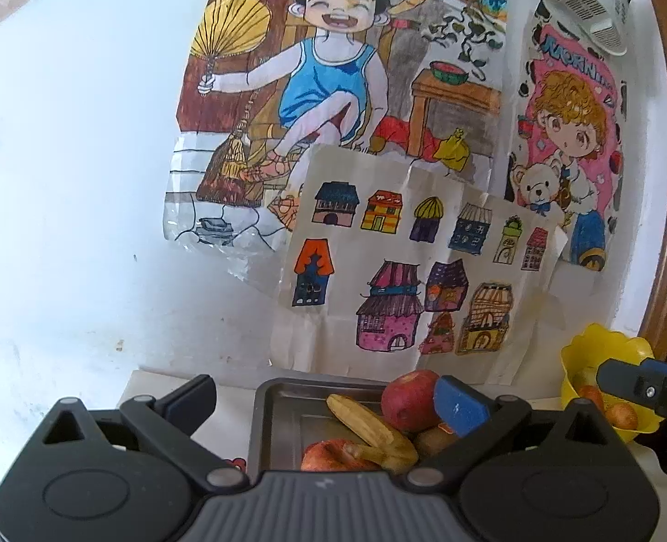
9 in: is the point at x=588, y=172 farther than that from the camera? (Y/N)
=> Y
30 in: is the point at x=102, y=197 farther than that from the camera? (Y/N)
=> N
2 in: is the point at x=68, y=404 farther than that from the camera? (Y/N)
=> Y
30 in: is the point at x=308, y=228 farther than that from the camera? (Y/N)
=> N
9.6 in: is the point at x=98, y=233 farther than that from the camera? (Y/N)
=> Y
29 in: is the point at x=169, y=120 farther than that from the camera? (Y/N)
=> N
